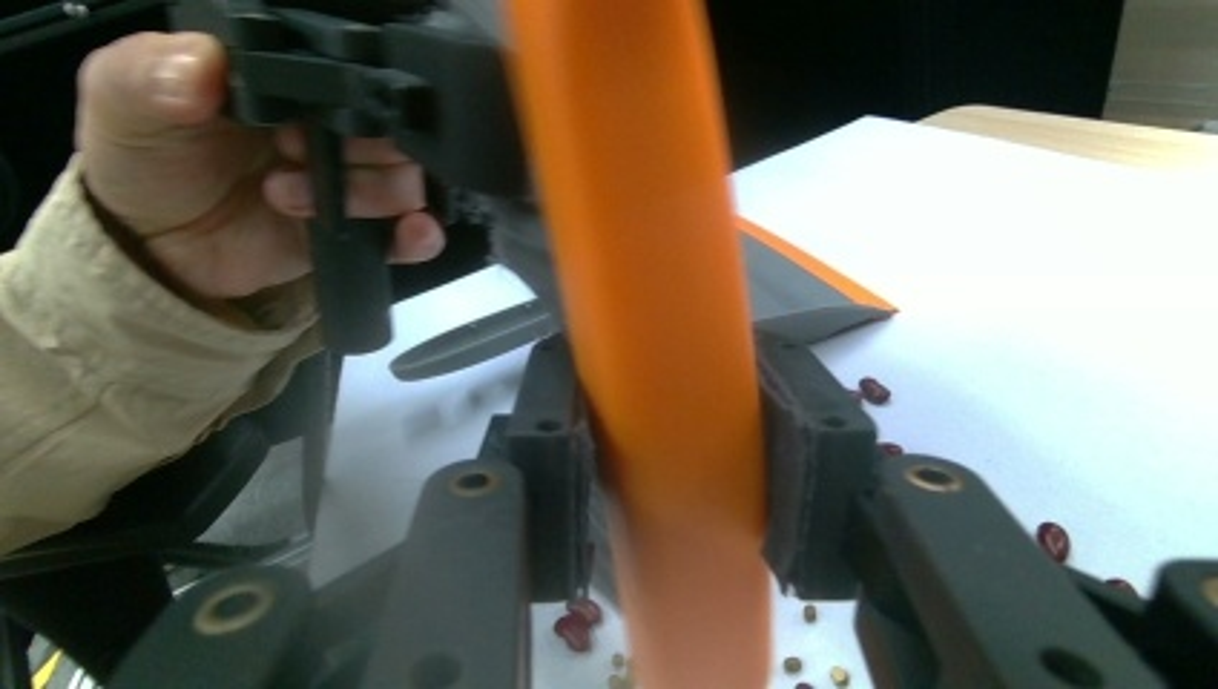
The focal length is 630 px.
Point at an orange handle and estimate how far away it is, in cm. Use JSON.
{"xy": [616, 84], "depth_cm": 7.1}
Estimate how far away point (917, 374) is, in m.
0.273
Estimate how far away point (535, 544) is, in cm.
7.6
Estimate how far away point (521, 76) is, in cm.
7.5
